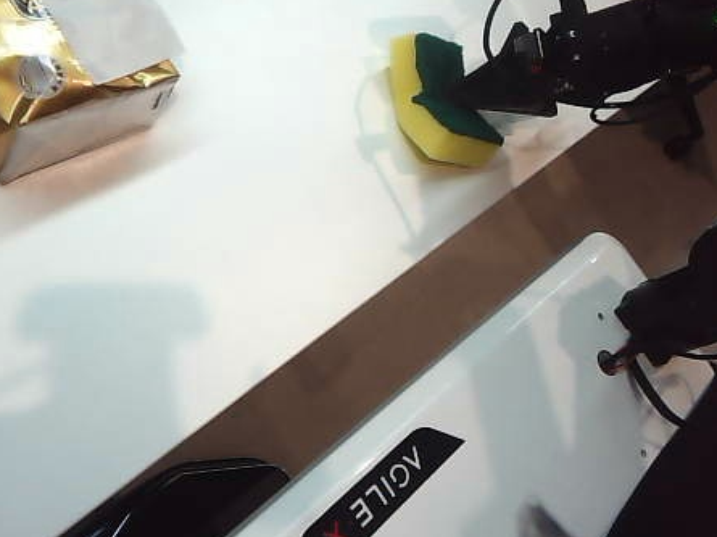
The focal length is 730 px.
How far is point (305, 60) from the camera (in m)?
0.526
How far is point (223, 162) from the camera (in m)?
0.461
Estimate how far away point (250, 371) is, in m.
0.417
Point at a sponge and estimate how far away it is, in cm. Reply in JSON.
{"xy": [451, 133], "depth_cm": 53.3}
